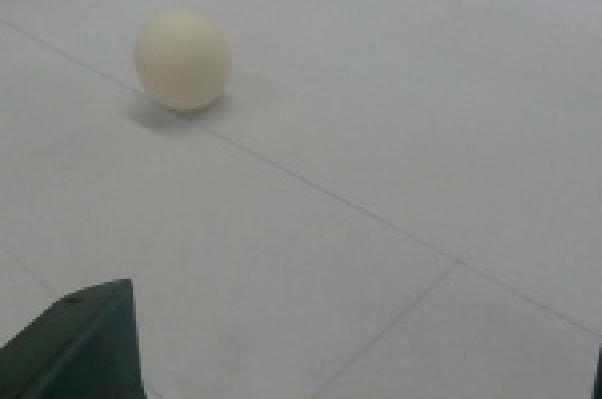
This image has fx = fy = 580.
Q: Looking at the loose ball at (x=185, y=59), how wide is it (centimeters)? Number only.
A: 3.8
Q: The loose ball at (x=185, y=59) — depth (centimeters)? Number only.
A: 22.7
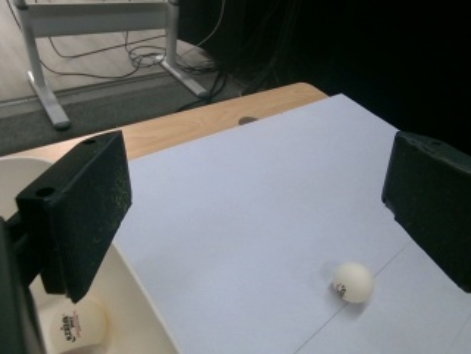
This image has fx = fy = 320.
Q: Looking at the ball at (x=351, y=282), how wide is it (centimeters)? Number only.
A: 4.0
Q: The ball at (x=351, y=282) — depth (centimeters)? Number only.
A: 31.3
